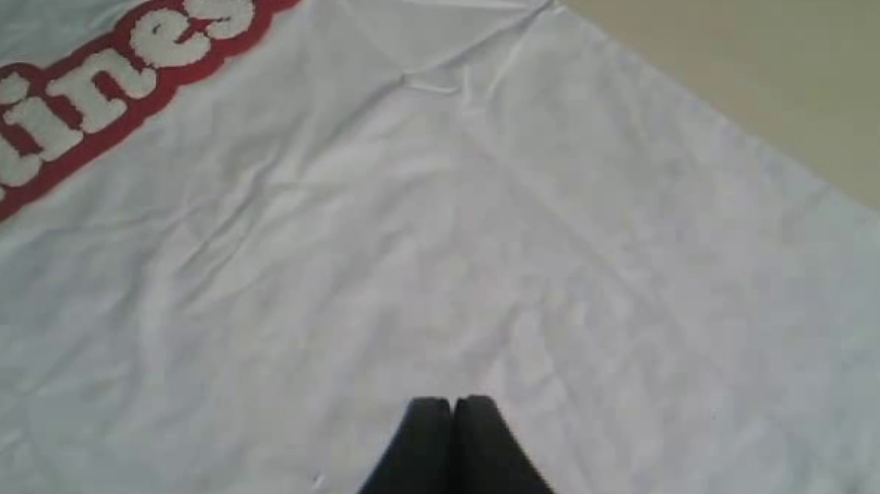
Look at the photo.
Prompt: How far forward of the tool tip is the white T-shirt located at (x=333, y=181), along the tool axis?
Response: 273 millimeters

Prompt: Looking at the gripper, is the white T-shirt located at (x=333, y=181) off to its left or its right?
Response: Left

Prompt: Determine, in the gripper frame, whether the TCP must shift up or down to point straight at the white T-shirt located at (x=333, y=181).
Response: Down

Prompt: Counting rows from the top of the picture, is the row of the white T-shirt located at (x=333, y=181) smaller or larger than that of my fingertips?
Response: Smaller

